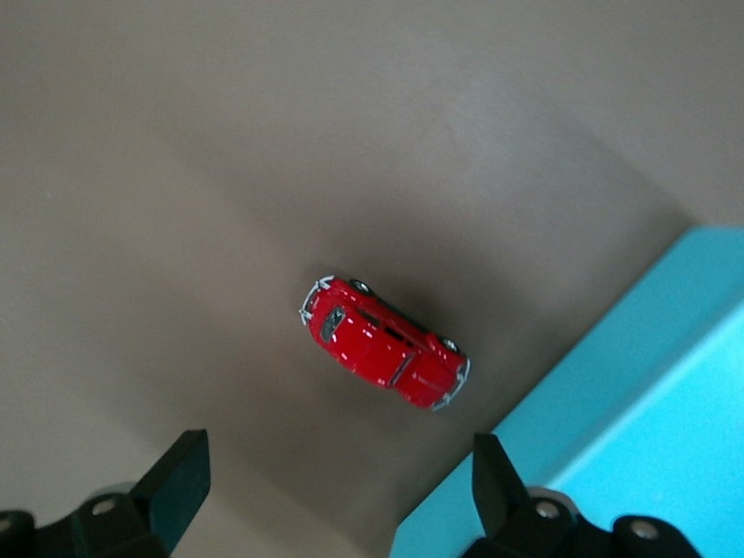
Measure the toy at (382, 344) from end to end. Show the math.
Real size ≈ 11.1 cm
Edges: (308, 295), (456, 393)
Size in pixels = √((456 - 308)² + (393 - 295)²) = 178 px
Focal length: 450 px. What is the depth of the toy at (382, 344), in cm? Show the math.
Depth = focal length · real size / size in pixels = 450 · 11.1 / 178 = 28.1 cm
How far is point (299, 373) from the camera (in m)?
0.321
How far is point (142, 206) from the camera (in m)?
0.309
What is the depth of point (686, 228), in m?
0.260
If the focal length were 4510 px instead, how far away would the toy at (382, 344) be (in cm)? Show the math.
Depth = focal length · real size / size in pixels = 4510 · 11.1 / 178 = 281.2 cm
